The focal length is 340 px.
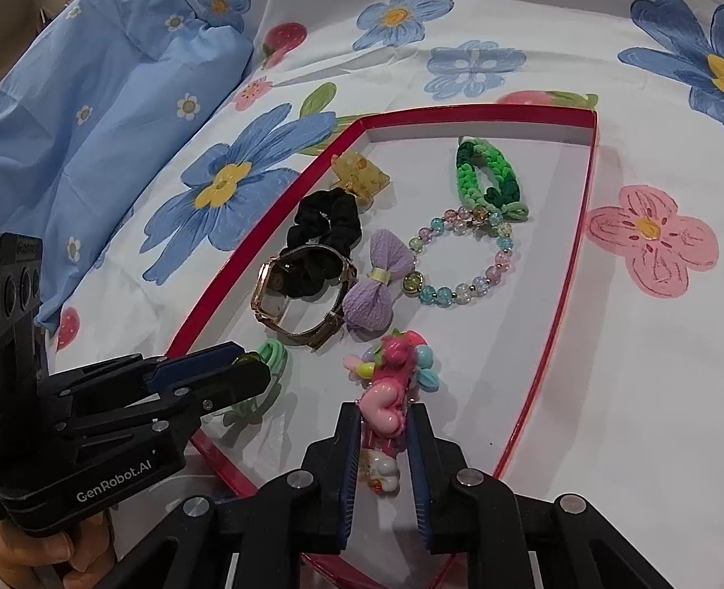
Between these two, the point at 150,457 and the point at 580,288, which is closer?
the point at 150,457

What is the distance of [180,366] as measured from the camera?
0.163 meters

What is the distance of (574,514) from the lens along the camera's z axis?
0.176ft

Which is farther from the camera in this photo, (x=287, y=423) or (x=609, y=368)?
(x=287, y=423)

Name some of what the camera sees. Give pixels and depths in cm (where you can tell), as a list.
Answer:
- pink hair clip (386,408): 12.5 cm
- blue pillow (94,110)

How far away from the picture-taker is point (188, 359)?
16.7cm

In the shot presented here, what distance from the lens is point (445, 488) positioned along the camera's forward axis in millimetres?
71

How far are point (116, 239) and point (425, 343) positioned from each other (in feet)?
1.757

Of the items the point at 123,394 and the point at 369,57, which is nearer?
the point at 123,394

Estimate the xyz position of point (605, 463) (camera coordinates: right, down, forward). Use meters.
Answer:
(0.092, 0.062, 0.093)

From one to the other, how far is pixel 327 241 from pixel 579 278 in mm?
146

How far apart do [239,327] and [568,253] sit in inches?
8.13

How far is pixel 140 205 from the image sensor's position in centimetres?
47.5

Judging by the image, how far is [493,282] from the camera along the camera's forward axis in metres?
0.160

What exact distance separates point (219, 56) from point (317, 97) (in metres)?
0.311

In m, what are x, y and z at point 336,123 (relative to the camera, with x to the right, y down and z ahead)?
(-0.029, -0.182, 0.334)

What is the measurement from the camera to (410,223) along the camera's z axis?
8.44 inches

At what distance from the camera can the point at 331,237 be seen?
21.4 cm
